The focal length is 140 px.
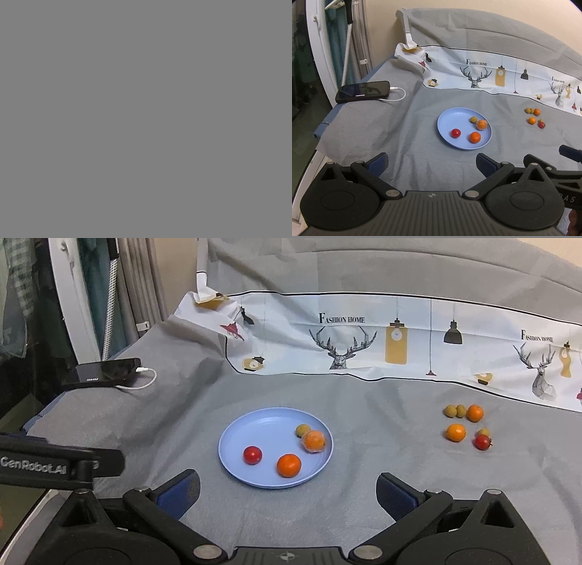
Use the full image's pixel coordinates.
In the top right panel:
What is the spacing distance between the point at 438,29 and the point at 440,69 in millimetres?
227

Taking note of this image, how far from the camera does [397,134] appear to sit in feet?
1.36

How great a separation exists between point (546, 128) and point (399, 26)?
3.490 ft

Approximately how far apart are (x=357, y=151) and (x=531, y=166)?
10.94 inches

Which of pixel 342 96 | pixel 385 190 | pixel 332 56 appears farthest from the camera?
pixel 332 56

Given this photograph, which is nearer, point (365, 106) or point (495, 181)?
point (495, 181)

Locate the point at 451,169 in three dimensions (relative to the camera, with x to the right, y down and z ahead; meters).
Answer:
(0.051, 0.134, 0.361)

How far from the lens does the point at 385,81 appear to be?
0.37m

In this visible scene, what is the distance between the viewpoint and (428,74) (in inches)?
26.98

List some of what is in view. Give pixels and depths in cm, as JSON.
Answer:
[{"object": "small yellow-green fruit", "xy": [473, 119], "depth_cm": 48.8}, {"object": "printed white cloth strip", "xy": [500, 76], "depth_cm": 68.1}, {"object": "black phone", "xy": [362, 91], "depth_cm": 33.1}, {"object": "red tomato", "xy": [456, 133], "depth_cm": 43.1}, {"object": "light blue plate", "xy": [447, 118], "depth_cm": 49.8}]

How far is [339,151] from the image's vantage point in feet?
0.71

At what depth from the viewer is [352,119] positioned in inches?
10.72

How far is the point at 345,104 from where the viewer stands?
0.30 m

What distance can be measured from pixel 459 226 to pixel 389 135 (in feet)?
1.09

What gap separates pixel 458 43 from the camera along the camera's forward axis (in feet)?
2.03

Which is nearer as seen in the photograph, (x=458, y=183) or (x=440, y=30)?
(x=458, y=183)

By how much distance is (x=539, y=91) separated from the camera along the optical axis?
2.038ft

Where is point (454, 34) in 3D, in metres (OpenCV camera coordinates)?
(0.112, -0.459, 0.595)
